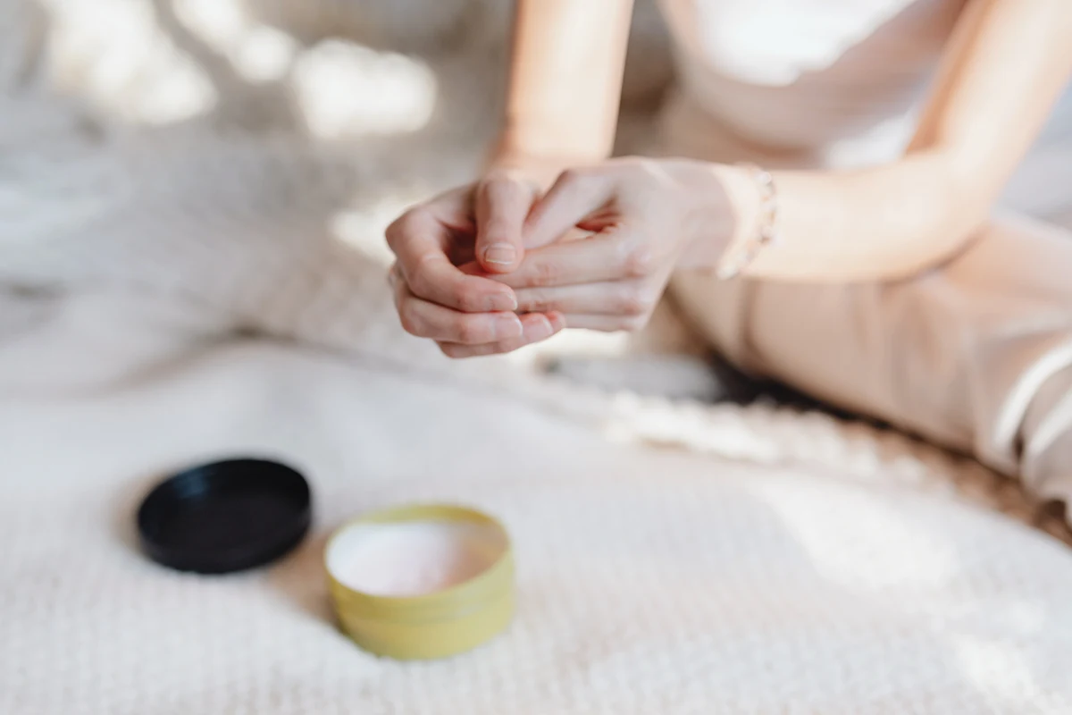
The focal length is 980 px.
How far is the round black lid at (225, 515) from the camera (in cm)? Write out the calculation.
Edge pixels: (137, 529), (312, 500)
True size: about 12.7 cm
Size in the image = sqrt((312 - 137)^2 + (529 - 500)^2) = 177 px
Distance = focal length * true size / size in the image = 980 * 12.7 / 177 = 70.3 cm
